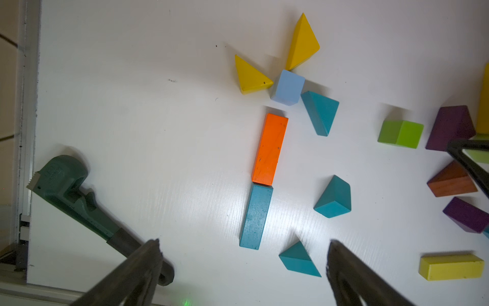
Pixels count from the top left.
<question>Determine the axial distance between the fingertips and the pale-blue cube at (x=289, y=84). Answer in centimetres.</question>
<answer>Close to 15.4 centimetres.</answer>
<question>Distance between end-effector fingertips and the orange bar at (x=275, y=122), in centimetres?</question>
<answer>The fingertips are 16.2 centimetres from the orange bar at (x=275, y=122).</answer>
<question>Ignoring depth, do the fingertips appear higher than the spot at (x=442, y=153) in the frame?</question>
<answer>No.</answer>
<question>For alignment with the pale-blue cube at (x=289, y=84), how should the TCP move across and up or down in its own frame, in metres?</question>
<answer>To line the gripper up with the pale-blue cube at (x=289, y=84) in its own frame, it should move 0.055 metres right and 0.063 metres up.</answer>
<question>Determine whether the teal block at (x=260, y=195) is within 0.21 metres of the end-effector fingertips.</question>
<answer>Yes.</answer>
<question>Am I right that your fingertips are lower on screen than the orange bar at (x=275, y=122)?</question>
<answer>Yes.</answer>
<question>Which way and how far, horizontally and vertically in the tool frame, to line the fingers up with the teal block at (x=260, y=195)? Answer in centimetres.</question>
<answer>To center the teal block at (x=260, y=195) on the tool axis, the gripper moves 2.3 centimetres right and 7.0 centimetres down.</answer>
